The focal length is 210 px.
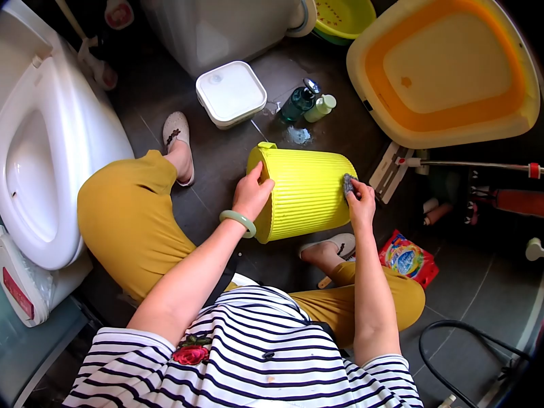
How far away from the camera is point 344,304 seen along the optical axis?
420 mm

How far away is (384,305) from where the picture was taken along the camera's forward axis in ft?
1.062

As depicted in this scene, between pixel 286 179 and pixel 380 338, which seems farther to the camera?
pixel 286 179

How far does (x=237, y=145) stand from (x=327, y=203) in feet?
1.159

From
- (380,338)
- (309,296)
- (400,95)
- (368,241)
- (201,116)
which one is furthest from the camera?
(400,95)

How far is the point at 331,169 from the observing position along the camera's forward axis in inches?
19.66

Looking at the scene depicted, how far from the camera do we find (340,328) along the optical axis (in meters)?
0.397

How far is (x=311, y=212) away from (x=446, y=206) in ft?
2.988

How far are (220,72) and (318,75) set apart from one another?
42.1 cm

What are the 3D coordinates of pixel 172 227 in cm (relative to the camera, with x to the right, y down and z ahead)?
(-15.2, 3.7, 29.4)

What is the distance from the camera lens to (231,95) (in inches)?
20.38

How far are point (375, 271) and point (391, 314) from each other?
0.098 m

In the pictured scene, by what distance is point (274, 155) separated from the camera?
1.568ft

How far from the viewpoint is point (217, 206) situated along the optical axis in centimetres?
67.3

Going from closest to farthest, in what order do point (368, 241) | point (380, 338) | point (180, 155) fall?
point (380, 338) → point (368, 241) → point (180, 155)

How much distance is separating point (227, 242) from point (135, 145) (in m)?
0.530

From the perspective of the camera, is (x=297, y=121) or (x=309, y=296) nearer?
(x=309, y=296)

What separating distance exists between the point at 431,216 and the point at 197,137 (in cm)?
114.0

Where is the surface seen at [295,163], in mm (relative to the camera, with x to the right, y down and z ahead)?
(56, -94, 478)

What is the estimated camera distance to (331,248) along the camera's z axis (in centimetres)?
66.1

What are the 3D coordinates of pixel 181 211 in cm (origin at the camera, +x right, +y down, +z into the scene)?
(-28.3, 2.3, 61.6)

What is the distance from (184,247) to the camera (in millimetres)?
322

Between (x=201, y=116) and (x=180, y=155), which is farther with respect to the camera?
(x=201, y=116)
